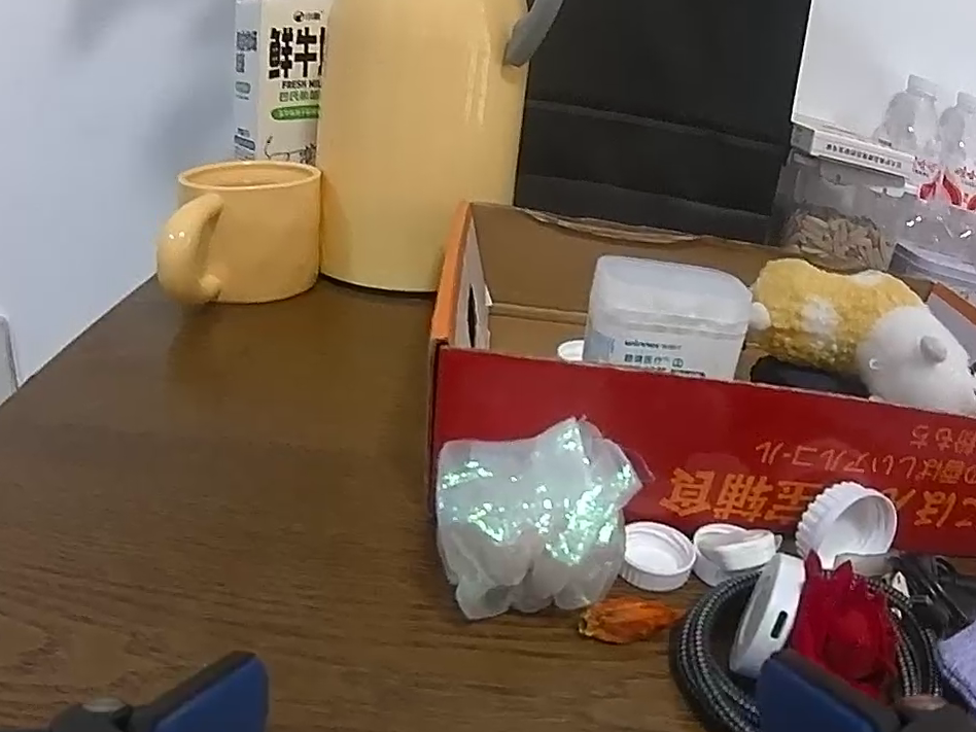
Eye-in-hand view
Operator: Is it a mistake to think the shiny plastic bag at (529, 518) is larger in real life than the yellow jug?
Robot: yes
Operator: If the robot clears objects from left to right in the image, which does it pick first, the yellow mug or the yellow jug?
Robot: the yellow mug
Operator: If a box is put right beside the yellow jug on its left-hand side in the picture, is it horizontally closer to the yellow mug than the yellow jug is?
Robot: yes
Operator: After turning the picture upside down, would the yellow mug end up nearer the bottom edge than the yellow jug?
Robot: no
